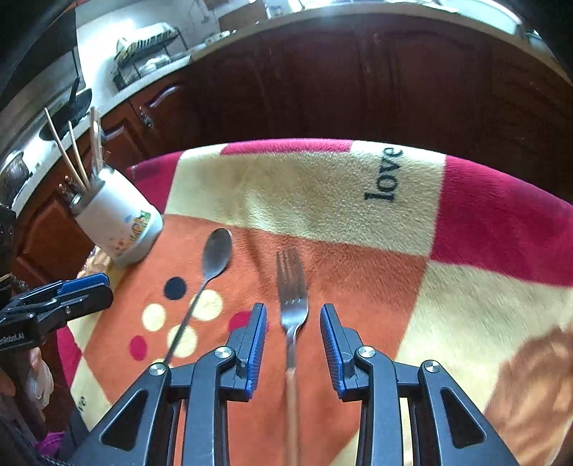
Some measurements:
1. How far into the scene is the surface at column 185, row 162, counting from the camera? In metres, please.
0.28 metres
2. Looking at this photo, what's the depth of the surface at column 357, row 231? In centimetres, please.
17 centimetres
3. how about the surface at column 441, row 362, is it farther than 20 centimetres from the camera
no
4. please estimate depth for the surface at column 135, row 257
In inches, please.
10 inches
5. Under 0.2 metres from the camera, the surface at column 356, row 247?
yes
